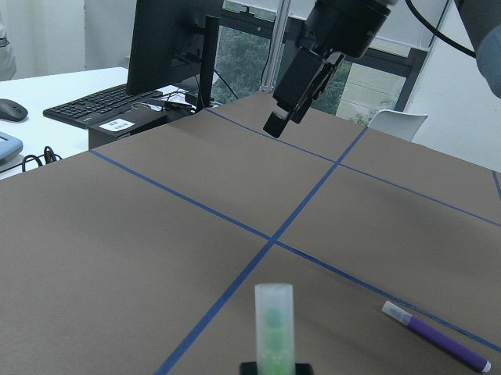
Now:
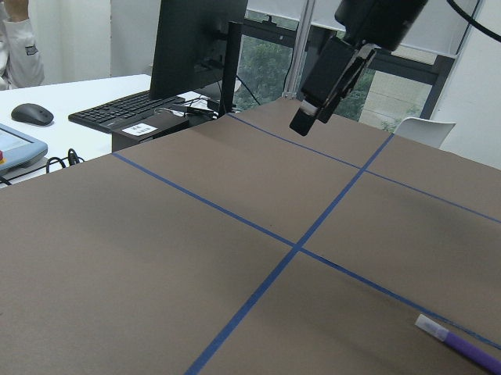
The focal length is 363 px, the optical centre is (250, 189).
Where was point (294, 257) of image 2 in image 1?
[270, 250]
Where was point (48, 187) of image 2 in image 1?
[24, 186]
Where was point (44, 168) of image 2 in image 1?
[20, 166]
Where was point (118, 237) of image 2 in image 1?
[97, 234]
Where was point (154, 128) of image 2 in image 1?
[132, 123]
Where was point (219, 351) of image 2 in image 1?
[197, 342]
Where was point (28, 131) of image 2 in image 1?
[2, 128]
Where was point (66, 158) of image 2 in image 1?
[42, 156]
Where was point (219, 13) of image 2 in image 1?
[195, 8]
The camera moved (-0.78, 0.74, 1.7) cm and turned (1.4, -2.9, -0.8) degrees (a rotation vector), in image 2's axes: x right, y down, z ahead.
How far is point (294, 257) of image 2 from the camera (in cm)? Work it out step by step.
In image 1: (270, 250)
Lens distortion: small
With the camera's turn undone = (270, 250) rotated by (-1.4, 2.9, 0.8) degrees = (288, 260)
Disparity in x = 288 - 294 = -6 px, too small to triangulate
Depth by eye: about 49.5 cm
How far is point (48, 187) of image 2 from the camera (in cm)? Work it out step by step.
In image 1: (24, 186)
Lens distortion: small
With the camera's turn undone = (24, 186) rotated by (-1.4, 2.9, 0.8) degrees = (49, 192)
Disparity in y = 192 - 187 = 5 px, too small to triangulate
Depth by eye: about 52.4 cm
